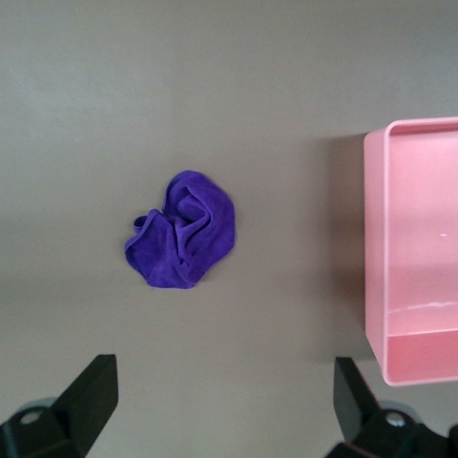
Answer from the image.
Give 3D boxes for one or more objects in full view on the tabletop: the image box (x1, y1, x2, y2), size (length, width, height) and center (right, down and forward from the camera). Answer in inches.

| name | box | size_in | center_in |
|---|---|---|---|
| purple cloth | [125, 171, 235, 289] | [6.2, 4.5, 2.0] | [-2.5, 0.4, 19.2] |

